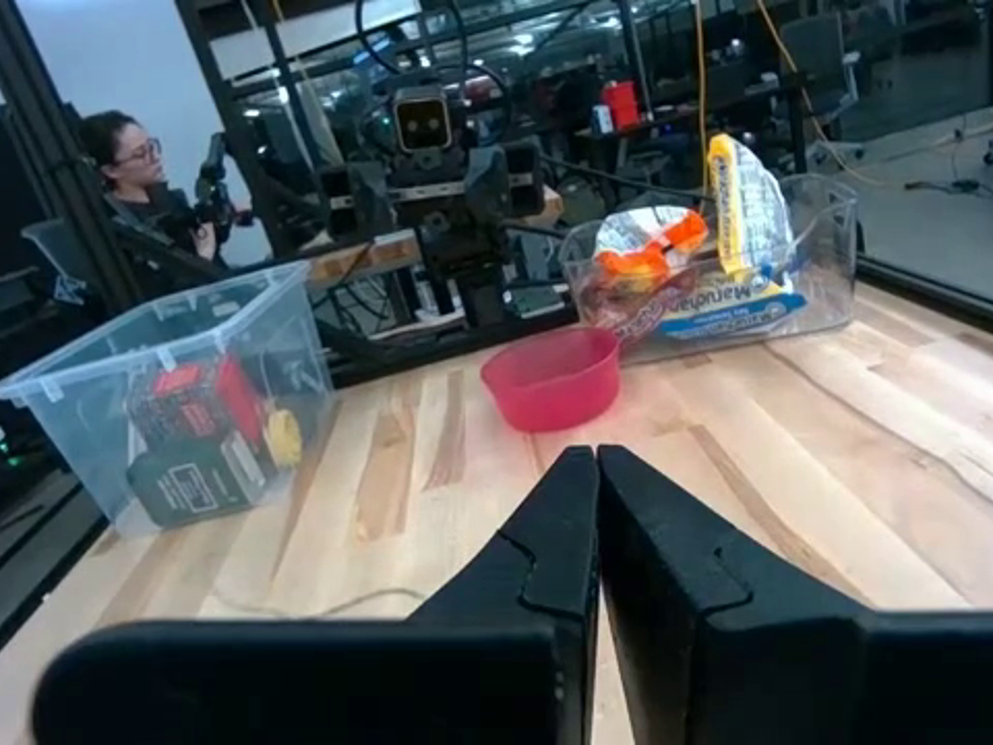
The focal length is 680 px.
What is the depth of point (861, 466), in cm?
39.4
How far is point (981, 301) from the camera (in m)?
0.52
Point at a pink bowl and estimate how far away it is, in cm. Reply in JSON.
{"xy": [576, 383], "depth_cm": 51.2}
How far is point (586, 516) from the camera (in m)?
0.08
